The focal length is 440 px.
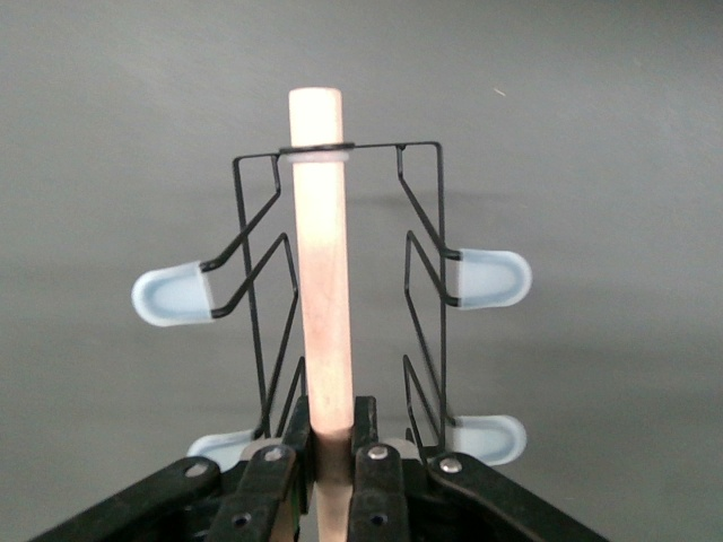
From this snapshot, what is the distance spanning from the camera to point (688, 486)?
508 millimetres

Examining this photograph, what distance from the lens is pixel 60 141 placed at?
0.430 metres

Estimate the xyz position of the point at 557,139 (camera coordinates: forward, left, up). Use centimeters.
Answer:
(42.3, -18.7, 13.3)

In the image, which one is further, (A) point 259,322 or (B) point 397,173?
(A) point 259,322

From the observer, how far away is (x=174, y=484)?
4.12 inches

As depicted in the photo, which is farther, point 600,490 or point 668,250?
point 600,490

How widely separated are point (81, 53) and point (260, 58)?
0.170m

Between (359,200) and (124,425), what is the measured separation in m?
0.374

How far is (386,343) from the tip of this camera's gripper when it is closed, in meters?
0.312

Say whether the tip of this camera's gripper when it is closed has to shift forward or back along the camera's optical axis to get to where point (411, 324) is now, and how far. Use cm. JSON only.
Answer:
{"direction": "forward", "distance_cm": 30.5}

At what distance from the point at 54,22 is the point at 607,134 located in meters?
0.534

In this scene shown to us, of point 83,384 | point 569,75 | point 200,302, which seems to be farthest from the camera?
point 83,384

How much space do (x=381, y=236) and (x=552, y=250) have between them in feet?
0.580

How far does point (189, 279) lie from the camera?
13.6cm

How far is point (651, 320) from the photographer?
1.520 feet

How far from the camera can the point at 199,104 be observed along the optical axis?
421mm

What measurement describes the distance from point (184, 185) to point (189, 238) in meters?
0.054

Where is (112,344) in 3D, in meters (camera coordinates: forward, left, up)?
(0.479, 0.279, -0.076)

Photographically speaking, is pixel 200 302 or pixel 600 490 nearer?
pixel 200 302

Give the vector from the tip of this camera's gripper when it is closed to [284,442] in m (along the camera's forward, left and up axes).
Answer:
(-0.036, 0.013, 0.013)

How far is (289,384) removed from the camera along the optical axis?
0.489m

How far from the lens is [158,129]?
42.6cm

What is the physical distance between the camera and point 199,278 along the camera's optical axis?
0.450ft

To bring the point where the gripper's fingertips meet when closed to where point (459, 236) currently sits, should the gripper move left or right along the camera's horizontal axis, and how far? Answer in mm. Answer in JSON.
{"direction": "right", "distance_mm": 106}

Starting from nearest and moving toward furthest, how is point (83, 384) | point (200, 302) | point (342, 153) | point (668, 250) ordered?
point (342, 153) < point (200, 302) < point (668, 250) < point (83, 384)

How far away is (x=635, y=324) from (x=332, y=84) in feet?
1.312

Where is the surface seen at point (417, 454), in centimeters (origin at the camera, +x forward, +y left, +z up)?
(12.6, -1.5, -5.1)
